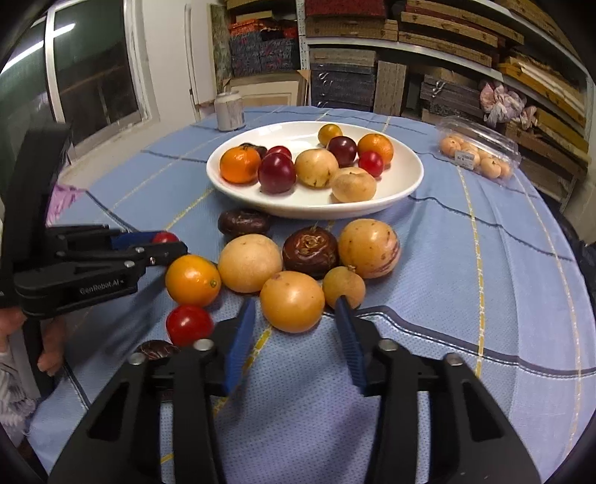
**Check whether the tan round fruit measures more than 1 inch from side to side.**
Yes

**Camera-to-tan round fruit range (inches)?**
5.0

